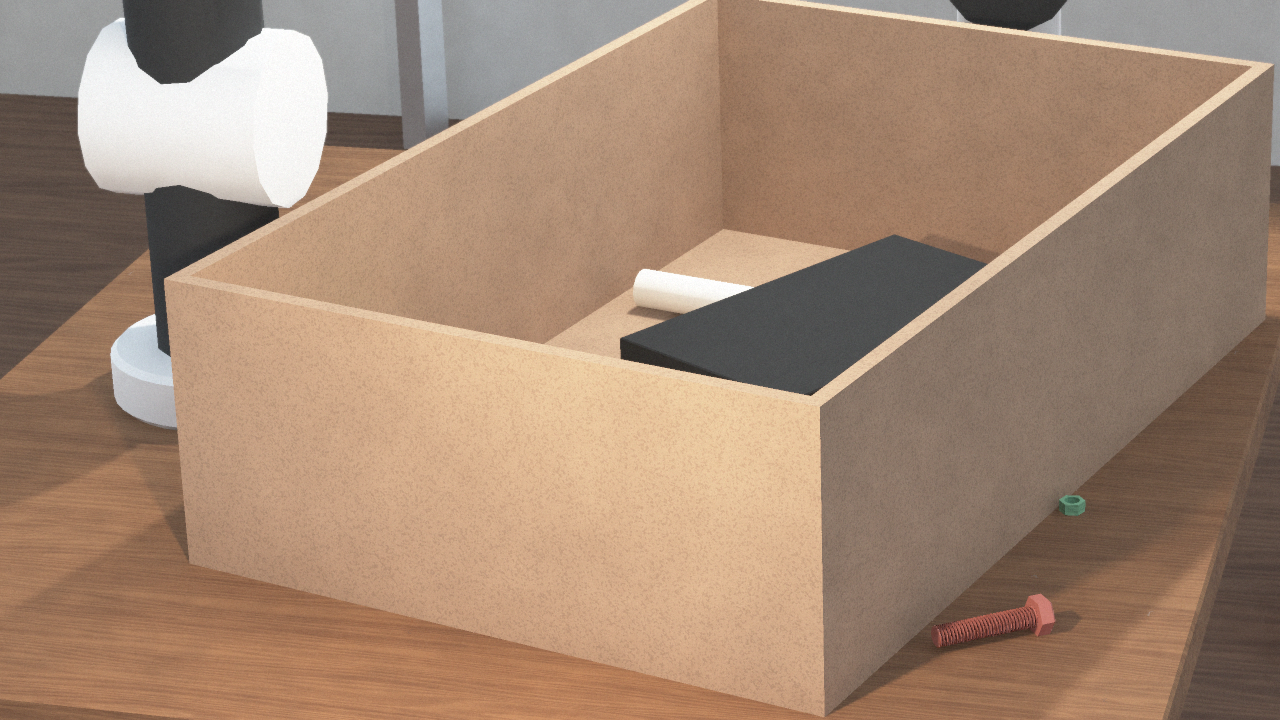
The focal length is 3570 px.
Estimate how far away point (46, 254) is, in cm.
505.1
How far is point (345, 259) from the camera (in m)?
2.057
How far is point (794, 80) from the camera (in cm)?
238.0
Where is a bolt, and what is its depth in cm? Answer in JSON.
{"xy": [998, 623], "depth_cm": 186.2}
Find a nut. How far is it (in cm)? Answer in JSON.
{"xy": [1071, 505], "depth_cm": 200.7}
